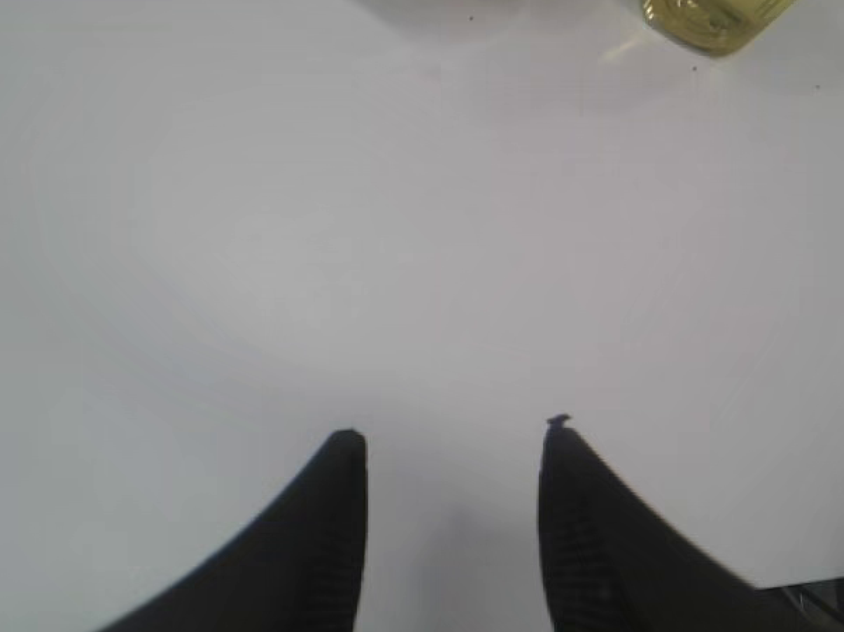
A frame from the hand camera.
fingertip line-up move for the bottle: Right: 0.13 meters; up: 0.08 meters
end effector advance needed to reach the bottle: 0.26 meters
